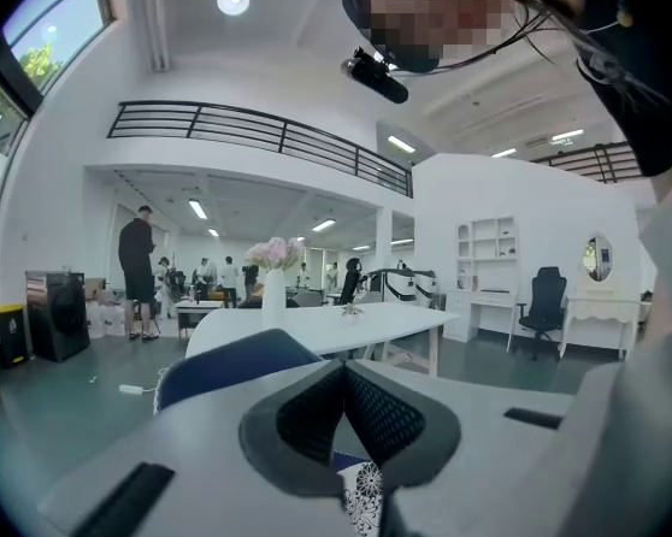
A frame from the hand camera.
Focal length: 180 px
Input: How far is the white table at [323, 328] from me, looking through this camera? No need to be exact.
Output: 0.6m.
